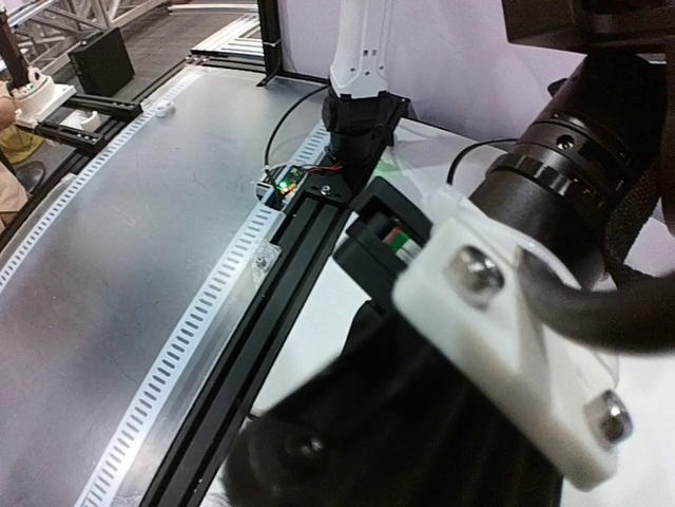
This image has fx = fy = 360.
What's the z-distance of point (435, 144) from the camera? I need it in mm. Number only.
587
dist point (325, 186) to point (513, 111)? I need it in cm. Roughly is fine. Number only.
37
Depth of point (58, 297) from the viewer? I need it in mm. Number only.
417
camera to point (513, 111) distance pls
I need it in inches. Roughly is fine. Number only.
22
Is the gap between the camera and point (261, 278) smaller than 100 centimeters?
Yes
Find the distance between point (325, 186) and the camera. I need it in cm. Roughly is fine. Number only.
52
